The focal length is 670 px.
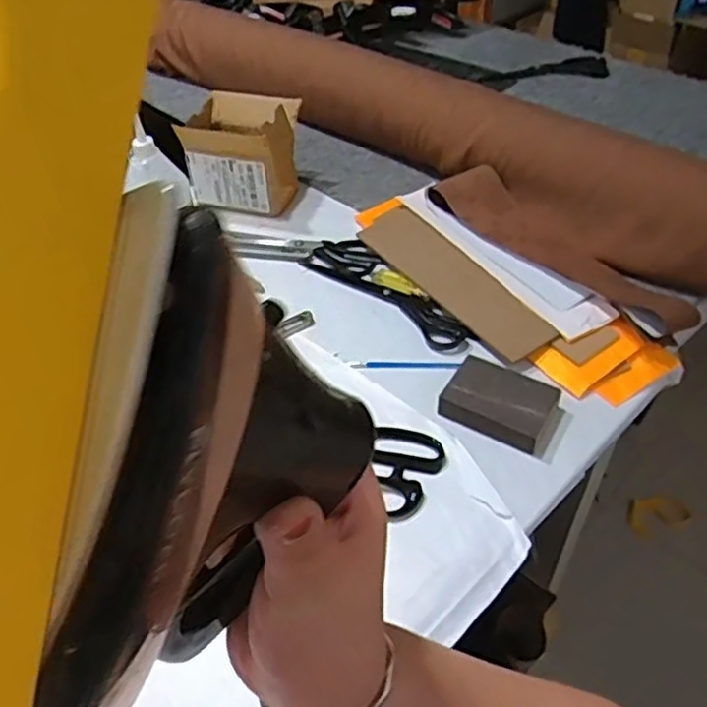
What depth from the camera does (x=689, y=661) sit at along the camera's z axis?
1234mm

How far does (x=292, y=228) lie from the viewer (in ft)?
2.890

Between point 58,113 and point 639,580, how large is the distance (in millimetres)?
1413

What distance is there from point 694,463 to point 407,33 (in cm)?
108.7

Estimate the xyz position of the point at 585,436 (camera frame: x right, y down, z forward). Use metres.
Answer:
(0.213, 0.076, 0.617)

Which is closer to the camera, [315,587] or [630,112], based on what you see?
[315,587]

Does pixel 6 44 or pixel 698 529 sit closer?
pixel 6 44

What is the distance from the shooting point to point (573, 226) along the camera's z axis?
795 millimetres

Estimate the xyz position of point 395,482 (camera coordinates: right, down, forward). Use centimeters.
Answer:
(3.7, 11.2, 58.1)

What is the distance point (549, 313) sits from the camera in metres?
0.714

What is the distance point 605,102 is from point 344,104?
0.433 meters

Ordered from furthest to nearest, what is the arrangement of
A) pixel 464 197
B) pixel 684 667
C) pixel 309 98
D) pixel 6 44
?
pixel 684 667, pixel 309 98, pixel 464 197, pixel 6 44

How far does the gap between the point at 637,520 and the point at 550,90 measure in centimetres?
86.4

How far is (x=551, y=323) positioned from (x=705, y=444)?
955mm

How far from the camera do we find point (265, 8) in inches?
49.97

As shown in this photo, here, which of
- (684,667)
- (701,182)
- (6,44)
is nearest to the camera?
(6,44)

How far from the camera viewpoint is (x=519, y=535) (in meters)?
0.544

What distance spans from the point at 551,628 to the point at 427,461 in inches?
34.65

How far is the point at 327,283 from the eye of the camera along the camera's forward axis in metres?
0.799

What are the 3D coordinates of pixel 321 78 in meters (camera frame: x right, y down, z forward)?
(-0.049, -0.416, 1.009)

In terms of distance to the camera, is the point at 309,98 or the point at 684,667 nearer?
the point at 309,98

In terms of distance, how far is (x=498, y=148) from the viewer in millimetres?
852

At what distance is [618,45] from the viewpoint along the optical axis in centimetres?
203.0
